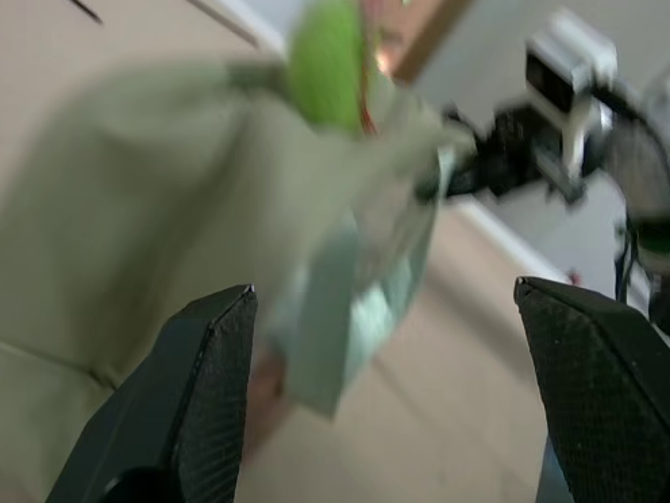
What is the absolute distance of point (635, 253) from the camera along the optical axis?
1.394 ft

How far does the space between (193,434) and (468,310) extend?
0.464m

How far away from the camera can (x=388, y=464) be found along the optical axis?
292mm

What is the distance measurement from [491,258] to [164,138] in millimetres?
571

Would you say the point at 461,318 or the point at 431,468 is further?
the point at 461,318

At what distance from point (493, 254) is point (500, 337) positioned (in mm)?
197

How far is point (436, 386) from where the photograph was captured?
37.8 centimetres

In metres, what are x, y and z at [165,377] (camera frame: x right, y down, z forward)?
(-0.021, 0.016, 0.067)

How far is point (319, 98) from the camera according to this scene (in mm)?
159

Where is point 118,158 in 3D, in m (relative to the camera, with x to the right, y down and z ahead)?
(-0.054, -0.023, 0.135)

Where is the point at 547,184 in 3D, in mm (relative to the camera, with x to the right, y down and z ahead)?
(144, -45, 359)

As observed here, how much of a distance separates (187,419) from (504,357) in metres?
0.453

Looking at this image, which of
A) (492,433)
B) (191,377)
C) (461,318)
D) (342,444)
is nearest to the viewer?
(191,377)

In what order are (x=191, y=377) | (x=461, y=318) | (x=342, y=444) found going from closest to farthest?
1. (x=191, y=377)
2. (x=342, y=444)
3. (x=461, y=318)

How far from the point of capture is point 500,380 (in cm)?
43.8

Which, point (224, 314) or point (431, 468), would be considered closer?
point (224, 314)

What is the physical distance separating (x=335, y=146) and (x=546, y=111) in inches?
9.51

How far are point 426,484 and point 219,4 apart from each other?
73.3cm

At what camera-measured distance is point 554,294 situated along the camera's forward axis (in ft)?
0.292

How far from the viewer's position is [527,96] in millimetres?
348

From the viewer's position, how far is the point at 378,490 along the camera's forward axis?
27.4 cm

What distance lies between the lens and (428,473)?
305mm

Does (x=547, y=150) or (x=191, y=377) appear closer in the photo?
(x=191, y=377)
